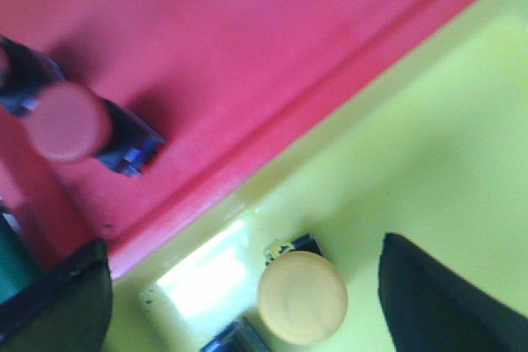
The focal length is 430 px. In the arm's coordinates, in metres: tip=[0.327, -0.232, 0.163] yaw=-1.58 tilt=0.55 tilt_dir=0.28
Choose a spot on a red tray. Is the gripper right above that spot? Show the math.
Red tray: at (229, 47)
Where the gripper would land: (282, 252)
Gap right in the image: about -0.036 m
Gap up in the image: about 0.123 m
Image right, in the arm's axes = (cos(yaw), sin(yaw)) = (cos(-1.58), sin(-1.58)) = (-0.009, -1.000)
Image up, in the arm's axes = (-sin(yaw), cos(yaw)) = (1.000, -0.009)
Move = gap right * image right + gap up * image up = -0.036 * (-0.009, -1.000) + 0.123 * (1.000, -0.009) = (0.123, 0.035) m
New position = tip + move = (0.327, -0.232) + (0.123, 0.035) = (0.450, -0.197) m
Length of the move = sqrt(0.123^2 + 0.035^2) = 0.128 m
Lined up (within 0.02 m)? 0.128 >= 0.02, so no
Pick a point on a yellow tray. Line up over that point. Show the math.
Yellow tray: at (440, 135)
Where the gripper would land: (282, 252)
Gap right in the image: about 0.085 m
Gap up in the image: about 0.061 m
Image right, in the arm's axes = (cos(yaw), sin(yaw)) = (cos(-1.58), sin(-1.58)) = (-0.009, -1.000)
Image up, in the arm's axes = (-sin(yaw), cos(yaw)) = (1.000, -0.009)
Move = gap right * image right + gap up * image up = 0.085 * (-0.009, -1.000) + 0.061 * (1.000, -0.009) = (0.060, -0.086) m
New position = tip + move = (0.327, -0.232) + (0.060, -0.086) = (0.387, -0.318) m
Length of the move = sqrt(0.060^2 + (-0.086)^2) = 0.105 m
Lined up already (within 0.02 m)? 0.105 >= 0.02, so no
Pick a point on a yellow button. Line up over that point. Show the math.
Yellow button: at (303, 296)
Where the gripper would land: (282, 252)
Gap right in the image: about 0.008 m
Gap up in the image: about -0.018 m
Image right, in the arm's axes = (cos(yaw), sin(yaw)) = (cos(-1.58), sin(-1.58)) = (-0.009, -1.000)
Image up, in the arm's axes = (-sin(yaw), cos(yaw)) = (1.000, -0.009)
Move = gap right * image right + gap up * image up = 0.008 * (-0.009, -1.000) + (-0.018) * (1.000, -0.009) = (-0.018, -0.008) m
New position = tip + move = (0.327, -0.232) + (-0.018, -0.008) = (0.309, -0.240) m
Length of the move = sqrt((-0.018)^2 + (-0.008)^2) = 0.01970 m
Lined up already (within 0.02 m)? 0.01970 < 0.02, so yes
